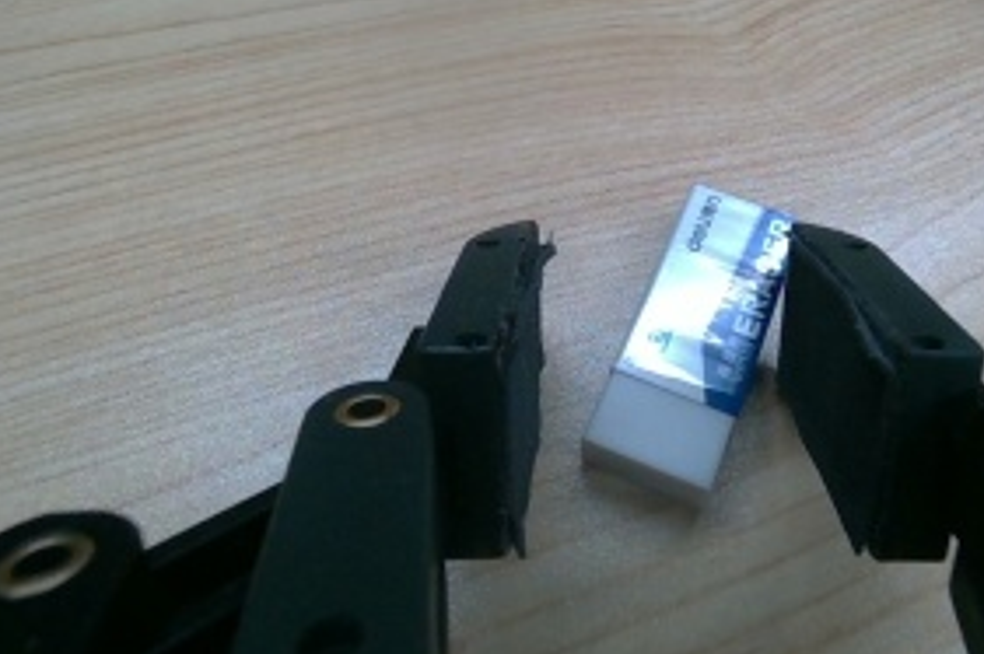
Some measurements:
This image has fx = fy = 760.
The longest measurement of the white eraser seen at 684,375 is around 1.7 inches.
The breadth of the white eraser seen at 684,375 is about 0.6 inches.
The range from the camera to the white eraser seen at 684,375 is 3.8 inches.
